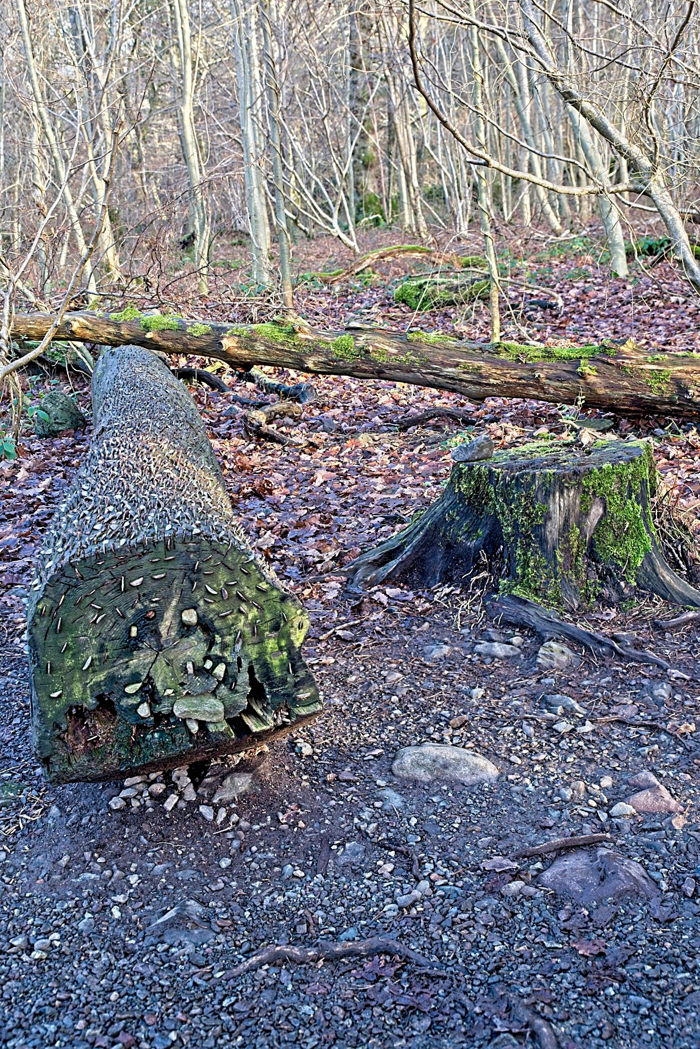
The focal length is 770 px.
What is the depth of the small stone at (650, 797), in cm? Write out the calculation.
Opposite edges: (625, 801), (675, 800)
Actual size ~ 18.1 cm
Size in the image = sqrt((675 - 625)**2 + (801 - 800)**2) = 50 px
Depth = focal length * actual size / size in the image = 770 * 18.1 / 50 = 278.7 cm
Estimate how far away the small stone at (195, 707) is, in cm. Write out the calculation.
Opposite edges: (173, 707), (224, 707)
Actual size ~ 18.2 cm
Size in the image = 224 - 173 = 51 px
Depth = focal length * actual size / size in the image = 770 * 18.2 / 51 = 274.8 cm
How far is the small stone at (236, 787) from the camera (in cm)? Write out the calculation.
Opposite edges: (211, 801), (254, 782)
Actual size ~ 18.1 cm
Size in the image = sqrt((254 - 211)**2 + (801 - 782)**2) = 47 px
Depth = focal length * actual size / size in the image = 770 * 18.1 / 47 = 296.5 cm
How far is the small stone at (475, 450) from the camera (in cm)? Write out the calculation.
Opposite edges: (451, 458), (493, 444)
Actual size ~ 25.6 cm
Size in the image = sqrt((493 - 451)**2 + (458 - 444)**2) = 44 px
Depth = focal length * actual size / size in the image = 770 * 25.6 / 44 = 448.0 cm
